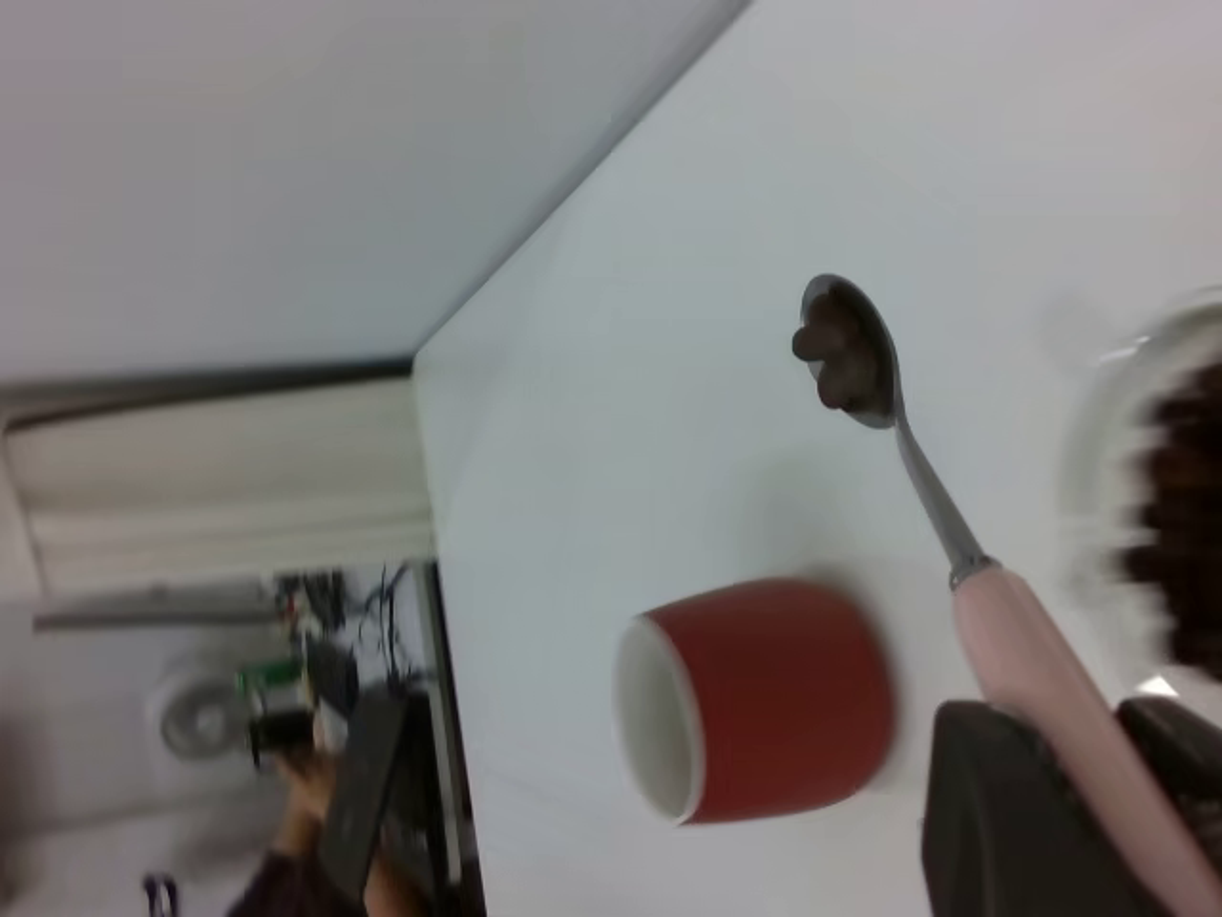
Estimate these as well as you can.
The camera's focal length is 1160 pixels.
A grasp on the red cup located at (755, 698) requires a jaw opening of about 11 centimeters.
The width across the coffee cup located at (793, 698) works out to 11 centimeters.
A straight line from the table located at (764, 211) to the red cup located at (755, 698) would be 20 centimeters long.
